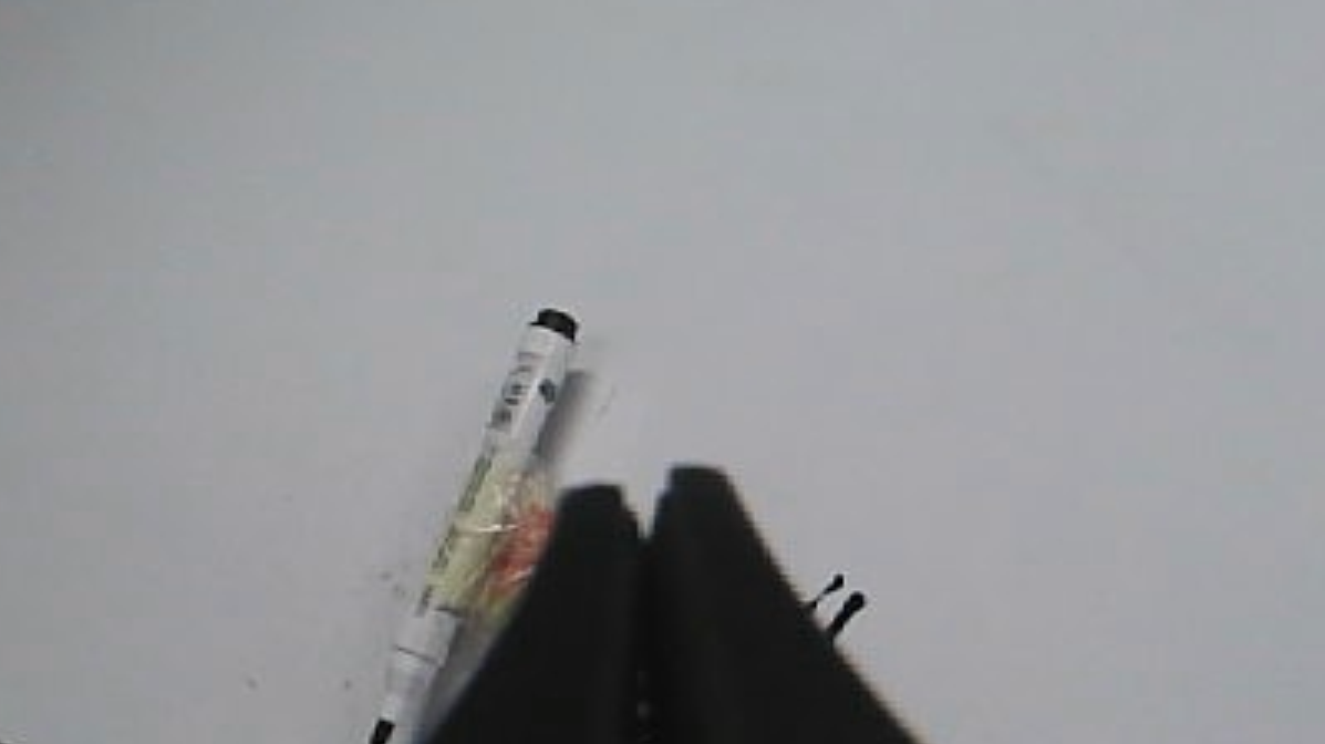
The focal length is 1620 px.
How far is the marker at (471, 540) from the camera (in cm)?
44.6
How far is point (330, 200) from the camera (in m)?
0.622
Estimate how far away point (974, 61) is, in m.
0.482
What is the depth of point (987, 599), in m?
0.383
